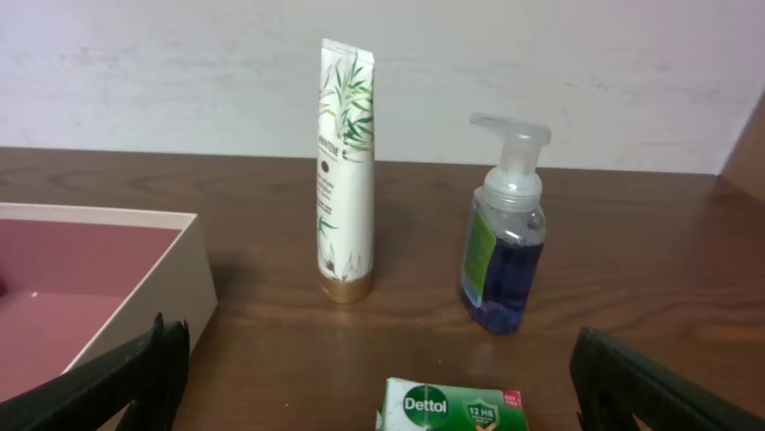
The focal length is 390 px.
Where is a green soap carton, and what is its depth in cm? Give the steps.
Location: (423, 406)
Opposite edges: (384, 404), (520, 404)
Apparent span = 520 - 384 = 136 px
Actual span ≈ 8.3 cm
Depth = focal length × actual span / apparent span = 390 × 8.3 / 136 = 23.8 cm
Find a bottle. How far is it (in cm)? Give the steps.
Location: (506, 222)
Opposite edges: (468, 222), (546, 227)
Apparent span = √((546 - 468)² + (227 - 222)²) = 78 px
Actual span ≈ 5.9 cm
Depth = focal length × actual span / apparent span = 390 × 5.9 / 78 = 29.5 cm
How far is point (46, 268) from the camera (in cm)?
32.5
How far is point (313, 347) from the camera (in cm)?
30.2
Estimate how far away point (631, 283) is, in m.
0.380
